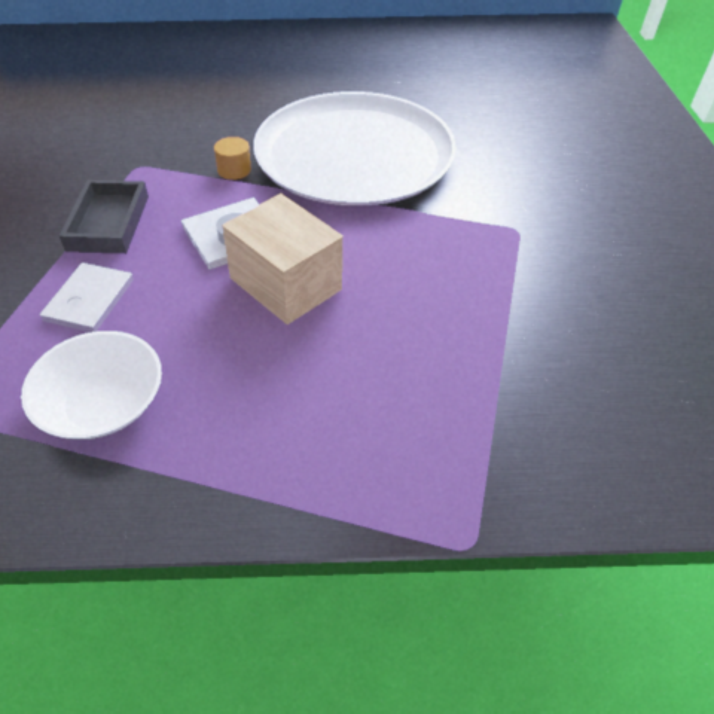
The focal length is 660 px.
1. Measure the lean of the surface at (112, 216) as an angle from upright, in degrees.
Approximately 90 deg
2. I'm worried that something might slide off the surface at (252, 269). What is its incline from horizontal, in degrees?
Approximately 90 deg
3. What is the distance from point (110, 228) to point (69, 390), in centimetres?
Approximately 24 cm
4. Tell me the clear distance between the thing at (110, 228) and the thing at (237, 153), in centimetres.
Approximately 10 cm
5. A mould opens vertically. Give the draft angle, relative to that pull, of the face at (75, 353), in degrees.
Approximately 34 deg
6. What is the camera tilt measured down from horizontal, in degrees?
Approximately 49 deg
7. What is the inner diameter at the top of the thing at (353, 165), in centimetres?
Approximately 26 cm
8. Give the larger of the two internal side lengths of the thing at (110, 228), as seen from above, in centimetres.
Approximately 10 cm
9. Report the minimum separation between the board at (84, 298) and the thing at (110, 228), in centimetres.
Approximately 3 cm
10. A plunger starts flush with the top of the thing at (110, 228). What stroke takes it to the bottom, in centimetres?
Approximately 2 cm
